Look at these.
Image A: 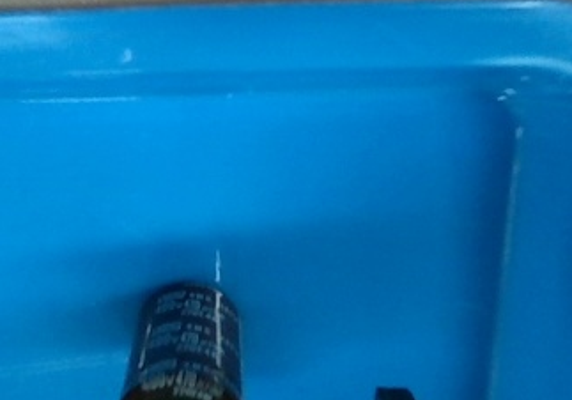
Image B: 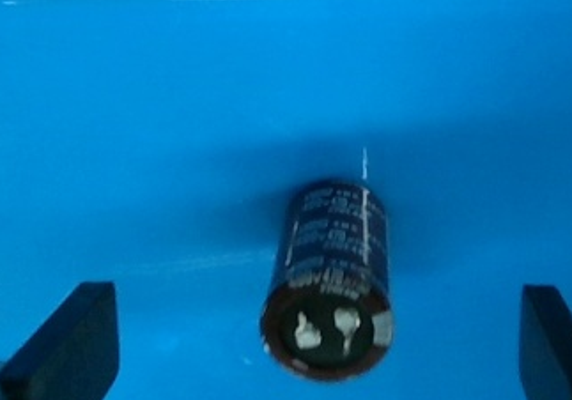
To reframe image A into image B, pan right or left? left
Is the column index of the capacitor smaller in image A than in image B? yes
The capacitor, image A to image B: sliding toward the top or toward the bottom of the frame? toward the top
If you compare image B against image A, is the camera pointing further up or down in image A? up
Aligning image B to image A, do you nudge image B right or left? left
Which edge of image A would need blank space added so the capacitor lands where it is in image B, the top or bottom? bottom
